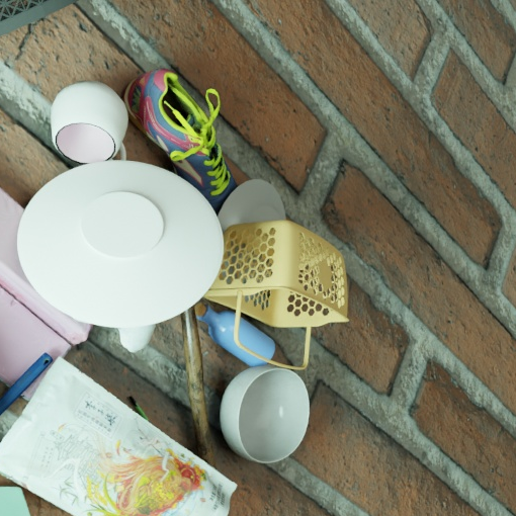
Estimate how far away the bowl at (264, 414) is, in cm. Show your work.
Endpoints: (265, 365), (265, 464)
Physical span ≈ 13.3 cm
Span in pixels = 464 − 365 = 99 px
Focal length ≈ 930 px
Distance from the camera = focal length × physical span / span in pixels = 930 × 13.3 / 99 = 124.9 cm
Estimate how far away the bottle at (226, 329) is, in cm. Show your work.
Endpoints: (196, 306), (271, 358)
Physical span ≈ 12.3 cm
Span in pixels = √((271 − 196)² + (358 − 306)²) = 91 px
Distance from the camera = focal length × physical span / span in pixels = 930 × 12.3 / 91 = 125.7 cm
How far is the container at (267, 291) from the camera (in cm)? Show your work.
Endpoints: (277, 220), (277, 367)
Physical span ≈ 19.0 cm
Span in pixels = 367 − 220 = 147 px
Distance from the camera = focal length × physical span / span in pixels = 930 × 19.0 / 147 = 120.2 cm
